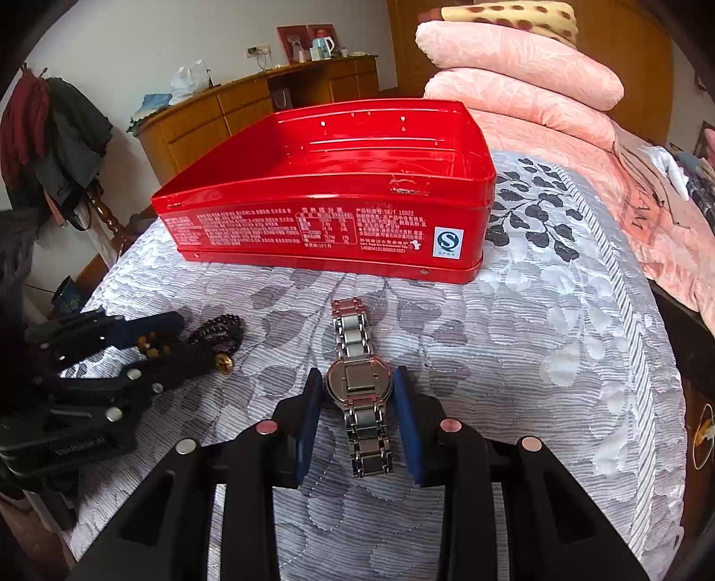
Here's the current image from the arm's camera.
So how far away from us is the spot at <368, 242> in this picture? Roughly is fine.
15 cm or so.
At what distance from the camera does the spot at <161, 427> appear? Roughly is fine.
Roughly 12 cm.
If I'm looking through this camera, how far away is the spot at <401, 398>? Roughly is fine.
It's roughly 10 cm from the lens.
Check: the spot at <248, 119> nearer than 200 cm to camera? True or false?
true
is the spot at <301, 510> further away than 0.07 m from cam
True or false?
true
